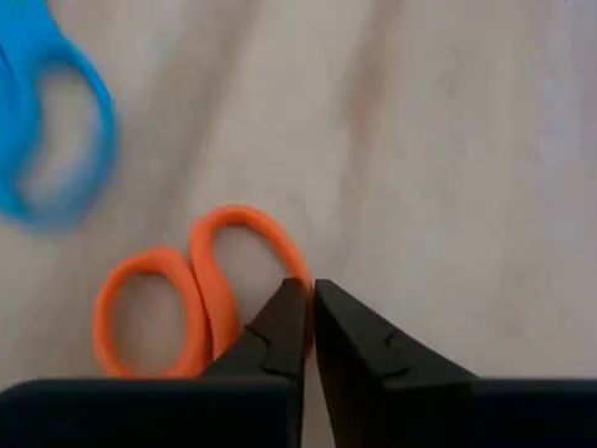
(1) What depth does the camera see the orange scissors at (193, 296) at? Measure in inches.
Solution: approximately 4.0 inches
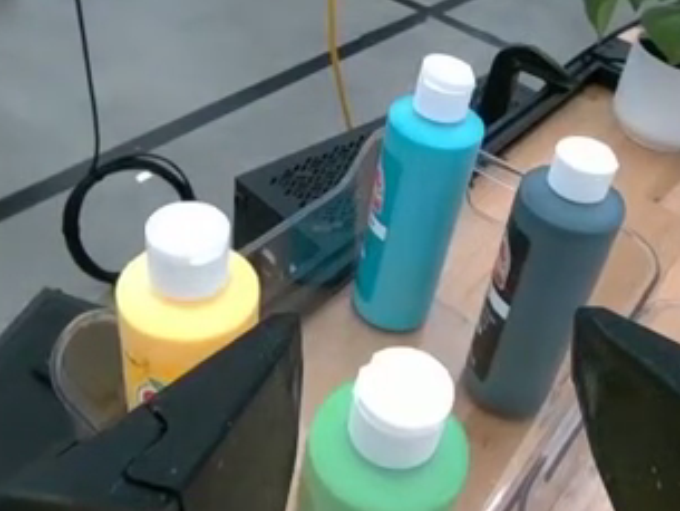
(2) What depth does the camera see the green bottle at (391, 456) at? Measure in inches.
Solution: approximately 7.9 inches
